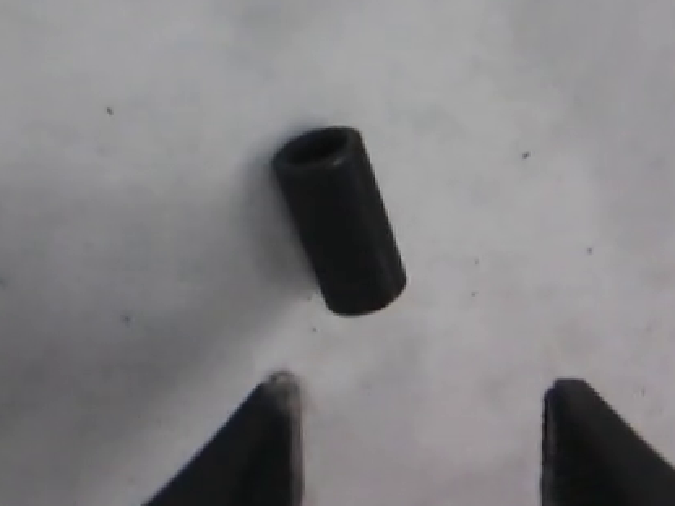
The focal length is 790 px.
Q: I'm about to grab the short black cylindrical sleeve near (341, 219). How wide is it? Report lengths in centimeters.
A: about 1.7cm
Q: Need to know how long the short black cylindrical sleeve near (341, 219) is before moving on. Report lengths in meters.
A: about 0.037m
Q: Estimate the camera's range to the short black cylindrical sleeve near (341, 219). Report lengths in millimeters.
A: about 146mm
